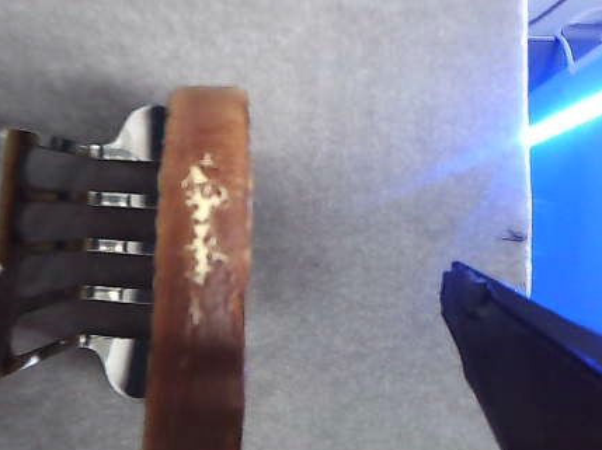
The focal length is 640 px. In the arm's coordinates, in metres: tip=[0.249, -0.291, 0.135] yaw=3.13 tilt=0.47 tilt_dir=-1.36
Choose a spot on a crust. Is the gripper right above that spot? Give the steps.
Crust: pixel (201, 285)
Going straight down, the gripper lands at: (231, 286)
Gap right in the picture ≈ -0.003 m
Gap up in the picture ≈ 0.002 m
Picture right, in the arm's axes = (cos(yaw), sin(yaw)) = (cos(3.13), sin(3.13)) = (-1.000, 0.012)
Picture up, in the arm's axes = (-sin(yaw), cos(yaw)) = (-0.012, -1.000)
Move = gap right * picture right + gap up * picture up = -0.003 * (-1.000, 0.012) + 0.002 * (-0.012, -1.000) = (0.003, -0.002) m
Goal = tip + move = (0.249, -0.291) + (0.003, -0.002) = (0.252, -0.293) m
Distance to move = sqrt(0.003^2 + (-0.002)^2) = 0.004 m
Lined up (within 0.02 m)? 0.004 < 0.02, so yes
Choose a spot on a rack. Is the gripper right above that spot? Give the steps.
Rack: pixel (75, 243)
Going straight down, the gripper lands at: (231, 286)
Gap right in the picture ≈ -0.078 m
Gap up in the picture ≈ 0.006 m
Picture right, in the arm's axes = (cos(yaw), sin(yaw)) = (cos(3.13), sin(3.13)) = (-1.000, 0.012)
Picture up, in the arm's axes = (-sin(yaw), cos(yaw)) = (-0.012, -1.000)
Move = gap right * picture right + gap up * picture up = -0.078 * (-1.000, 0.012) + 0.006 * (-0.012, -1.000) = (0.078, -0.007) m
Goal = tip + move = (0.249, -0.291) + (0.078, -0.007) = (0.327, -0.298) m
Distance to move = sqrt(0.078^2 + (-0.007)^2) = 0.078 m
Lined up (within 0.02 m)? 0.078 >= 0.02, so no
